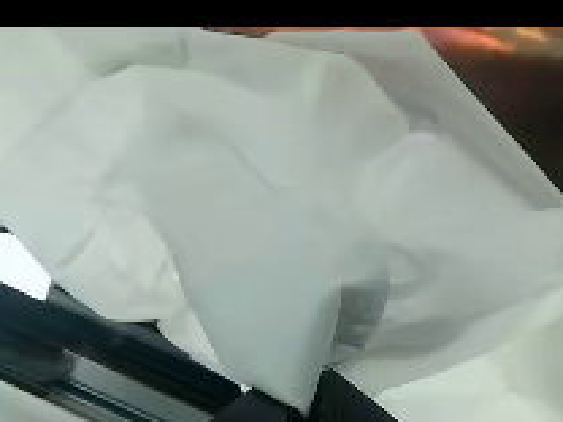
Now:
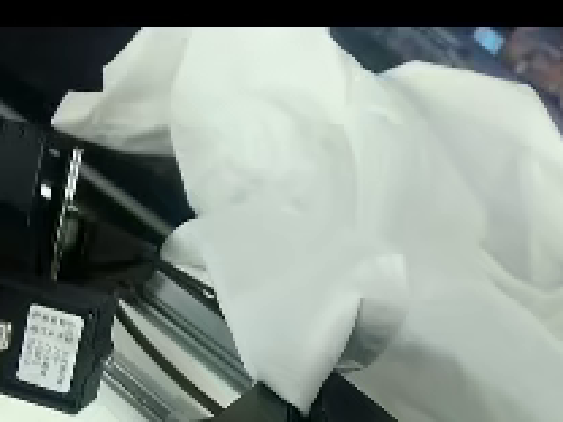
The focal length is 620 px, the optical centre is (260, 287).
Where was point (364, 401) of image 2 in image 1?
on the gripper
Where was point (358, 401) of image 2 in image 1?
on the gripper
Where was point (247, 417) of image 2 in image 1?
on the gripper
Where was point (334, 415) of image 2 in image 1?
on the gripper
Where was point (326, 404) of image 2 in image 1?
on the gripper
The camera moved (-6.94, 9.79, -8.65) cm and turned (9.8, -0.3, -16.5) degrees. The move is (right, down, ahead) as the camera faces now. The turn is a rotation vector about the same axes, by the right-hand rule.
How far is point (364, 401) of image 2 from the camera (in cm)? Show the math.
Match in image 1: it moves with the camera, so can't triangulate
Estimated depth ≈ 13.3 cm
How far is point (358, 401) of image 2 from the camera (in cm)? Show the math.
Match in image 1: it moves with the camera, so can't triangulate
Estimated depth ≈ 13.3 cm
